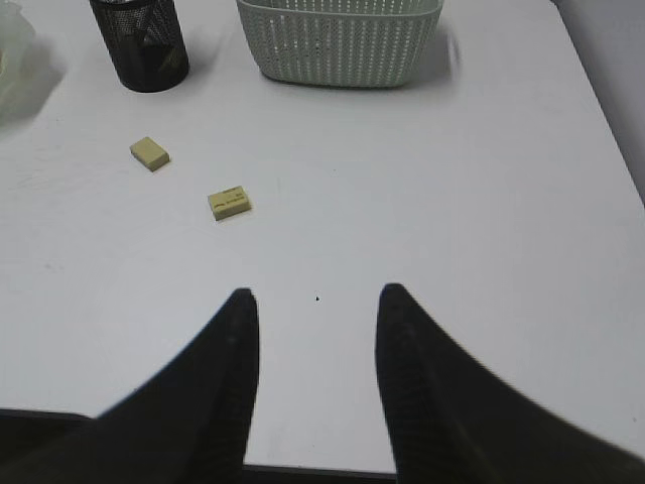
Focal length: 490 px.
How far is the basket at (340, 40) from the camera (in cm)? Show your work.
Real size: about 17.7 cm
Opposite edges: (248, 44), (426, 44)
Apparent size = 426 - 248 = 178 px
Depth = focal length * real size / apparent size = 490 * 17.7 / 178 = 48.7 cm
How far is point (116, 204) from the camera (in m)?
0.432
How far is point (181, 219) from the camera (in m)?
0.422
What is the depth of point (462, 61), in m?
0.554
